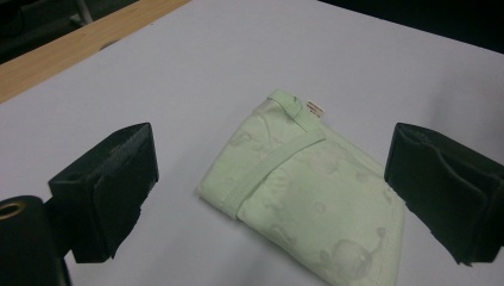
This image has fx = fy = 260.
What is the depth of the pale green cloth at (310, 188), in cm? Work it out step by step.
Actual span ≈ 14.0 cm
Endpoints: (232, 136), (399, 248)
Span in pixels = √((399 − 232)² + (248 − 136)²) = 201 px
Depth = focal length × actual span / span in pixels = 260 × 14.0 / 201 = 18.1 cm
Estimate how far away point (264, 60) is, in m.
0.30
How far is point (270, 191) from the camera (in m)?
0.18
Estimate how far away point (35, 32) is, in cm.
149.2
